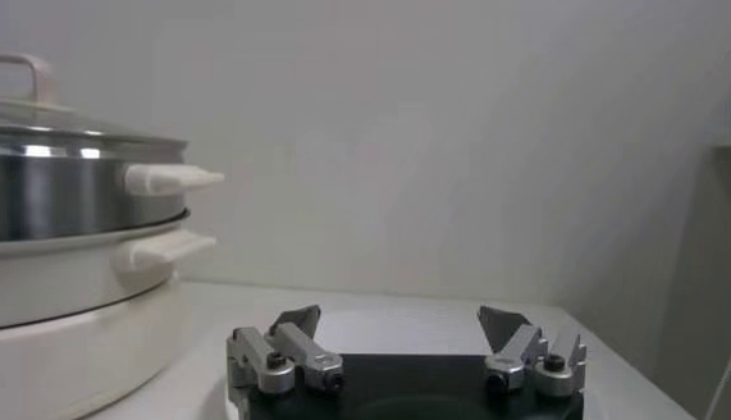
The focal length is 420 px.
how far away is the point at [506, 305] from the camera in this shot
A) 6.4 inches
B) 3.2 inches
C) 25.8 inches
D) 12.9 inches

C

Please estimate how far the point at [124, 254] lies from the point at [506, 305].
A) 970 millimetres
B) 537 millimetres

B

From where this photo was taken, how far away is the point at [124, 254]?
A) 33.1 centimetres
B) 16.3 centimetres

A

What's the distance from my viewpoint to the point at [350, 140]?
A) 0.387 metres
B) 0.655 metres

B

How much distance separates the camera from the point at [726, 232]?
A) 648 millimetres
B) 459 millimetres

A

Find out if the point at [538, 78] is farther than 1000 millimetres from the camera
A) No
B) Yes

A

